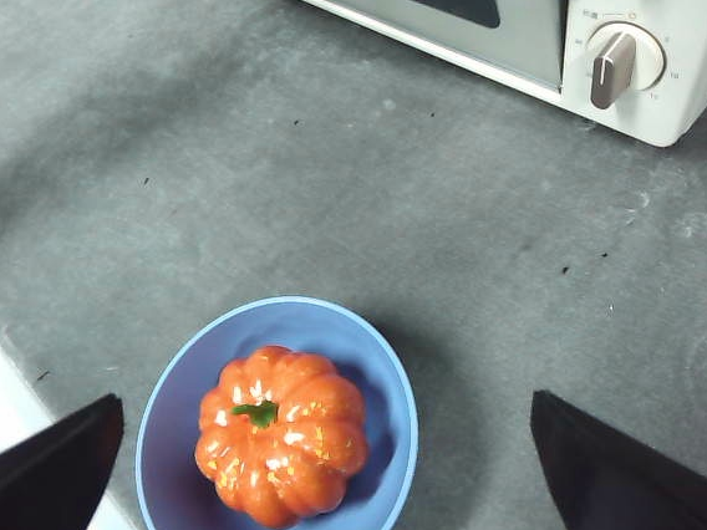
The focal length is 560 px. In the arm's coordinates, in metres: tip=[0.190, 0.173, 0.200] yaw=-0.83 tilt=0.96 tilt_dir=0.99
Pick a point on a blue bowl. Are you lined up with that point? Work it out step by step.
Blue bowl: at (380, 383)
Where the gripper would land if it went straight down: (447, 526)
Gap right in the picture ≈ -0.023 m
Gap up in the picture ≈ 0.065 m
Picture right, in the arm's axes = (cos(yaw), sin(yaw)) = (cos(-0.83), sin(-0.83)) = (0.675, -0.738)
Picture up, in the arm's axes = (-sin(yaw), cos(yaw)) = (0.738, 0.675)
Move = gap right × picture right + gap up × picture up = -0.023 × (0.675, -0.738) + 0.065 × (0.738, 0.675) = (0.032, 0.061) m
Target = tip + move = (0.190, 0.173) + (0.032, 0.061) = (0.222, 0.234) m
Length of the move = √(0.032² + 0.061²) = 0.069 m
Lined up (within 0.02 m)? 0.069 ≥ 0.02, so no
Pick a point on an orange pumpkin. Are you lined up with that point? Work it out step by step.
Orange pumpkin: at (278, 433)
Where the gripper would land if it went straight down: (447, 526)
Gap right in the picture ≈ -0.062 m
Gap up in the picture ≈ 0.031 m
Picture right, in the arm's axes = (cos(yaw), sin(yaw)) = (cos(-0.83), sin(-0.83)) = (0.675, -0.738)
Picture up, in the arm's axes = (-sin(yaw), cos(yaw)) = (0.738, 0.675)
Move = gap right × picture right + gap up × picture up = -0.062 × (0.675, -0.738) + 0.031 × (0.738, 0.675) = (-0.019, 0.067) m
Target = tip + move = (0.190, 0.173) + (-0.019, 0.067) = (0.171, 0.240) m
Length of the move = √((-0.019)² + 0.067²) = 0.070 m
Lined up (within 0.02 m)? 0.070 ≥ 0.02, so no
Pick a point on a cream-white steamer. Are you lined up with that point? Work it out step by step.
Cream-white steamer: at (647, 111)
Where the gripper would land if it went straight down: (447, 526)
Gap right in the picture ≈ 0.123 m
Gap up in the picture ≈ 0.175 m
Picture right, in the arm's axes = (cos(yaw), sin(yaw)) = (cos(-0.83), sin(-0.83)) = (0.675, -0.738)
Picture up, in the arm's axes = (-sin(yaw), cos(yaw)) = (0.738, 0.675)
Move = gap right × picture right + gap up × picture up = 0.123 × (0.675, -0.738) + 0.175 × (0.738, 0.675) = (0.212, 0.027) m
Target = tip + move = (0.190, 0.173) + (0.212, 0.027) = (0.402, 0.200) m
Length of the move = √(0.212² + 0.027²) = 0.214 m
Lined up (within 0.02 m)? 0.214 ≥ 0.02, so no
